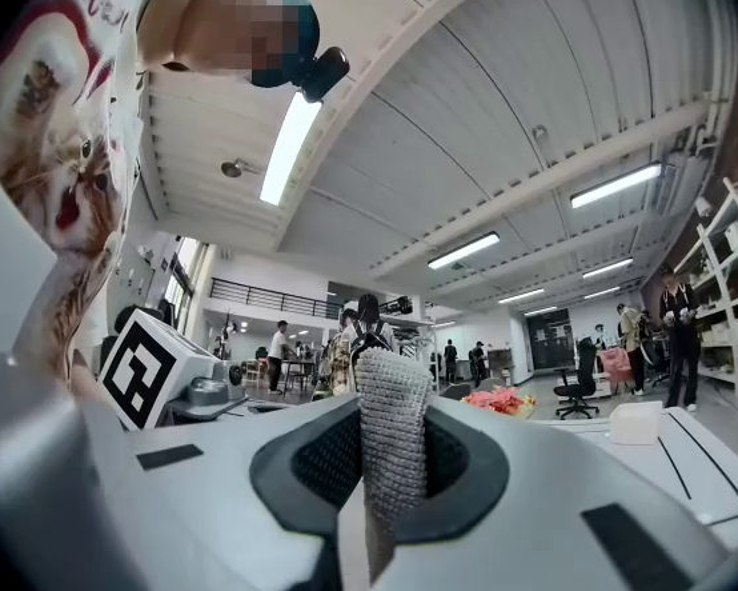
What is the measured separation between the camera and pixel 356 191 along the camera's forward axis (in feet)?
7.560

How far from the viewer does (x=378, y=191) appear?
2.294m

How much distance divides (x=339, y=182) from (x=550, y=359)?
23.422ft

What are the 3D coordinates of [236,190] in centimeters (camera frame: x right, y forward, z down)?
(-174.3, 221.0, -135.1)

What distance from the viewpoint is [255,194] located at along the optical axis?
2306mm

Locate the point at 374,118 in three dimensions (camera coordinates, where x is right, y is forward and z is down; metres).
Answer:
(0.026, 1.435, -1.566)

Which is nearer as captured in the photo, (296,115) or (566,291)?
(296,115)

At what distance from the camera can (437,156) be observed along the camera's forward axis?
5.774 ft

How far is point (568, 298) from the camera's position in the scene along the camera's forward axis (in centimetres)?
424.1

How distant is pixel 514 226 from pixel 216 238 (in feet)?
15.988

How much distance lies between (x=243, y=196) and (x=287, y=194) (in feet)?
2.166

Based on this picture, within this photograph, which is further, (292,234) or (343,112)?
(292,234)

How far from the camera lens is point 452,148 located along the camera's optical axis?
1.648 metres

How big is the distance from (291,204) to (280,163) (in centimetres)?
74.1

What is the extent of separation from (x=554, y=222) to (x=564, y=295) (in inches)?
138.53

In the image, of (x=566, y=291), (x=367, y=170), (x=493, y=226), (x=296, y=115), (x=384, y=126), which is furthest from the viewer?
(x=566, y=291)

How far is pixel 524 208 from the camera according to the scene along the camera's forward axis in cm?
226.7

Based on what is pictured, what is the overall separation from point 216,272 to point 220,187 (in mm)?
5884

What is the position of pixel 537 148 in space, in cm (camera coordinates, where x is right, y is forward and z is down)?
(172.4, 139.3, -153.7)

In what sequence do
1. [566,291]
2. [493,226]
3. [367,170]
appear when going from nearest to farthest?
[367,170] → [493,226] → [566,291]

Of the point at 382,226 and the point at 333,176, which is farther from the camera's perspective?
the point at 382,226

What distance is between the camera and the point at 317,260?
3.953 metres

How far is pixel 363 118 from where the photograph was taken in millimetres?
1438
